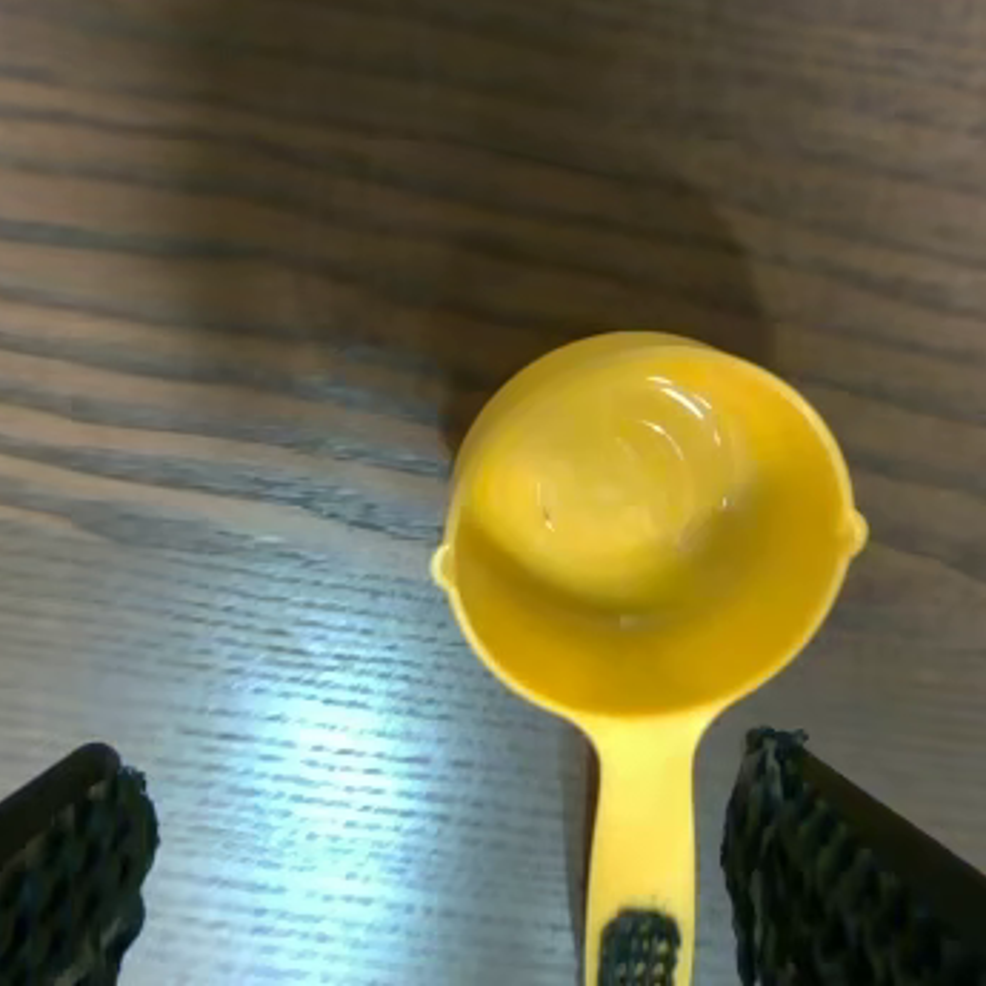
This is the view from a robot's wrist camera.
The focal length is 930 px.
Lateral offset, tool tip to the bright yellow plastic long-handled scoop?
From here, 40 mm right.
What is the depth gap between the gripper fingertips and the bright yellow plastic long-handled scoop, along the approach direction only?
The bright yellow plastic long-handled scoop: 79 mm.
